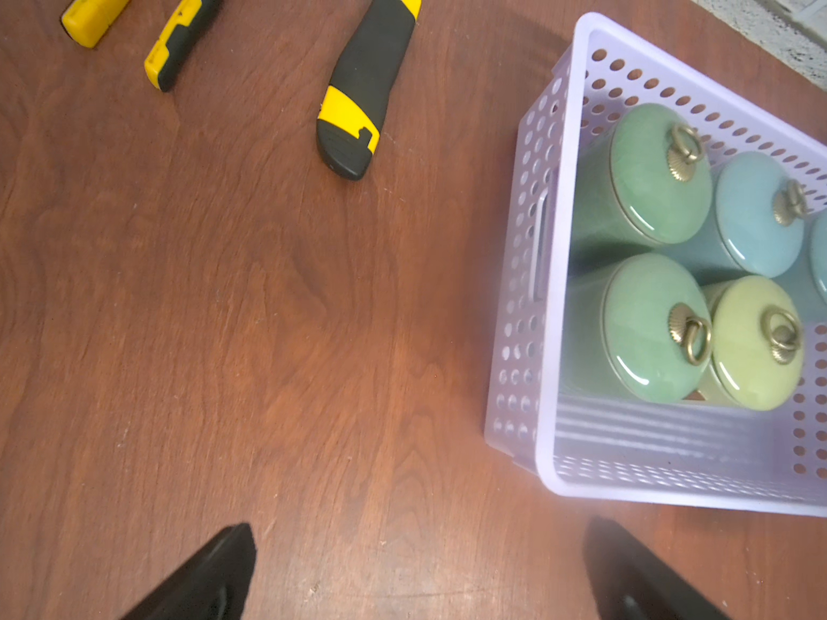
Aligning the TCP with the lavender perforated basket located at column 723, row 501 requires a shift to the right.
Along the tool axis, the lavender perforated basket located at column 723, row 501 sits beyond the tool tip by 7.8 centimetres.
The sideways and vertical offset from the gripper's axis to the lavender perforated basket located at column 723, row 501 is 17.0 centimetres to the right and 8.7 centimetres down.
